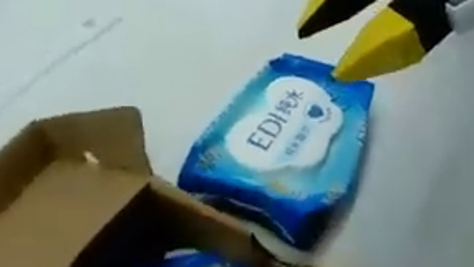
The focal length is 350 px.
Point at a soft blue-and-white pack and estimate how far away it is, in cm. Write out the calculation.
Position in the image: (279, 156)
Opposite edges: (225, 110), (357, 176)
Span in the image = √((357 − 225)² + (176 − 110)²) = 148 px
Real span ≈ 11.6 cm
Distance = focal length × real span ÷ span in the image = 350 × 11.6 ÷ 148 = 27.4 cm
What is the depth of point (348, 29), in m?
0.448
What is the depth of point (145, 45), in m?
0.414
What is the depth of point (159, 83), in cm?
36.7
